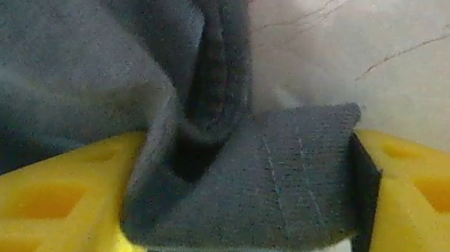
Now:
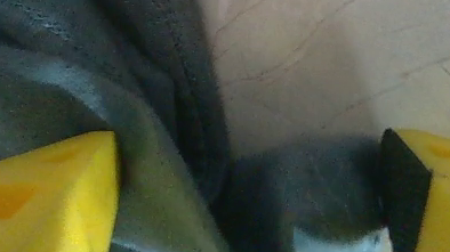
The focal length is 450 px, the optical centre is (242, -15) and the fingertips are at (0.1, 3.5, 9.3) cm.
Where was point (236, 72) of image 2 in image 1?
[272, 16]
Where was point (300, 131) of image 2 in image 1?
[330, 84]
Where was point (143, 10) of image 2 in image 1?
out of view
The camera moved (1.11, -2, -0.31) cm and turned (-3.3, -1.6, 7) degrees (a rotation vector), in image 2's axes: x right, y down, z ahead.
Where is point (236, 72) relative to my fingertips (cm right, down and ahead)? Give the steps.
Same point in image 1: (272, 16)
Lens distortion: small
Corrected for the turn = (272, 16) rotated by (3.3, 1.6, -7) degrees = (287, -15)
Disparity in y = -15 − 72 = -87 px
Pixels from centre = -15 − (-15) = 0 px
Depth = (focal length × move down − pixels from centre × move ahead) ÷ disparity = (450 × (-2) − 0 × (-0.31)) ÷ (-87) = (-900 − 0) ÷ (-87) = -900 ÷ (-87) = 10.3 cm
Right of the camera = (x − centre x) × depth ÷ focal length = (236 − 242) × 10.3 ÷ 450 = -0.1 cm
Down from the camera = (y − centre y) × depth ÷ focal length = (72 − (-15)) × 10.3 ÷ 450 = 2.0 cm
Offset = (right, down, depth) − fingertips = (-0.1, 2.0, 10.3) − (0.1, 3.5, 9.3) = (-0.2, -1.5, 1.0) cm
Between the fingers? no
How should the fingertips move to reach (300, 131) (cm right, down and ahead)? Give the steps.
Same point in image 1: (330, 84)
Lens distortion: small
Corrected for the turn = (330, 84) rotated by (3.3, 1.6, -7) degrees = (352, 46)
Disparity in y = 46 − 131 = -85 px
Pixels from centre = 46 − (-15) = 61 px
Depth = (focal length × move down − pixels from centre × move ahead) ÷ disparity = (450 × (-2) − 61 × (-0.31)) ÷ (-85) = (-900 − (-18.91)) ÷ (-85) = -881.09 ÷ (-85) = 10.4 cm
Right of the camera = (x − centre x) × depth ÷ focal length = (300 − 242) × 10.4 ÷ 450 = 1.3 cm
Down from the camera = (y − centre y) × depth ÷ focal length = (131 − (-15)) × 10.4 ÷ 450 = 3.4 cm
Offset = (right, down, depth) − fingertips = (1.3, 3.4, 10.4) − (0.1, 3.5, 9.3) = (1.2, -0.1, 1.1) cm
Between the fingers? maybe
